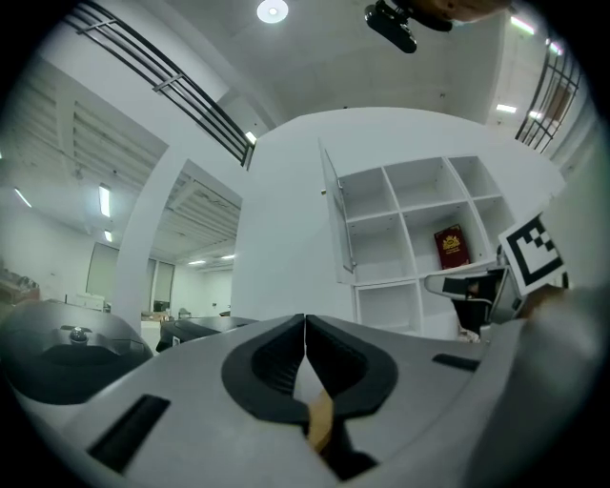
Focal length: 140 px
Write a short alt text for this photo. Fisheye gripper view of white shelves indoors
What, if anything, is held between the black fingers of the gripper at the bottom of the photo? The black fingers are closed at their tips, and nothing is clearly held between them.
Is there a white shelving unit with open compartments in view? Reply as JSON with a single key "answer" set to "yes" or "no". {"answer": "yes"}
Of the two, the spot at pixel (334, 214) and the surface at (291, 289), which one is farther back? Of the spot at pixel (334, 214) and the surface at (291, 289), the one sitting further away is the surface at (291, 289).
I want to know how far the surface at (252, 146) is from the camera. (Unit: feet) A rough figure will do. The estimated depth of the surface at (252, 146) from the camera is 7 ft.
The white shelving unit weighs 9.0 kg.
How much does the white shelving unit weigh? The white shelving unit weighs 9.0 kg.
